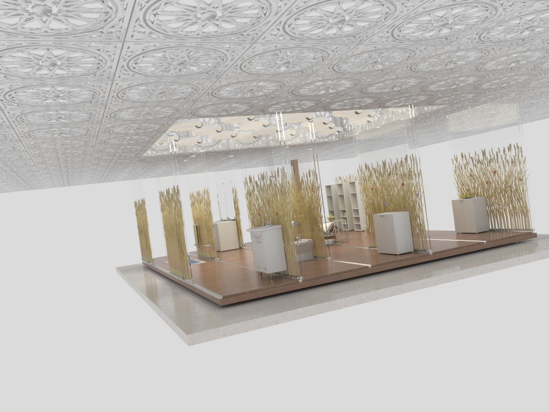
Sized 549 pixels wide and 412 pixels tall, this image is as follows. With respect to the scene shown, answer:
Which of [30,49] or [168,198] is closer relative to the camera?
[30,49]

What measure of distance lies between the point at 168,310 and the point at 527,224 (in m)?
6.87

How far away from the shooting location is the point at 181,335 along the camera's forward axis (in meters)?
5.77

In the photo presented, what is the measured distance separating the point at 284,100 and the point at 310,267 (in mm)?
2847

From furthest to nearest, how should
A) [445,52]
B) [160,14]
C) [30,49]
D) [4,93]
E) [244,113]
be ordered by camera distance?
[244,113] > [445,52] > [4,93] > [30,49] > [160,14]

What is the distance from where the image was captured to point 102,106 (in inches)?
253

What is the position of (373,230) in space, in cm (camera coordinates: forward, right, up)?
(949, 197, -49)

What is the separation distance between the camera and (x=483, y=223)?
991 centimetres

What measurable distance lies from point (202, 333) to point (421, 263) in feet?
14.1

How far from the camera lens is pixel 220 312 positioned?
638 centimetres

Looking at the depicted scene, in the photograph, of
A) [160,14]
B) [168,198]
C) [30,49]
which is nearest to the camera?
[160,14]

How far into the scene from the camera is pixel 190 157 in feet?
39.7

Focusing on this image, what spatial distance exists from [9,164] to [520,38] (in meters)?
10.3

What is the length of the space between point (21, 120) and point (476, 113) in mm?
8437

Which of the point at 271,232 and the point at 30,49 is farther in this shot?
the point at 271,232

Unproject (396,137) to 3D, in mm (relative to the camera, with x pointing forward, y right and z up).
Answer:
(8485, 2177, 1220)

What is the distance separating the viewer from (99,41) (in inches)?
161

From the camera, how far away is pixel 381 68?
20.9ft

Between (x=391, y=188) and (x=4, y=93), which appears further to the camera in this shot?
(x=391, y=188)

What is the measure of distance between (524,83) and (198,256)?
850cm

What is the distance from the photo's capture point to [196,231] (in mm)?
12164

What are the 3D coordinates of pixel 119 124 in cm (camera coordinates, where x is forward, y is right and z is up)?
(777, -253, 134)

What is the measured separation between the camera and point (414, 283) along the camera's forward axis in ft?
22.1
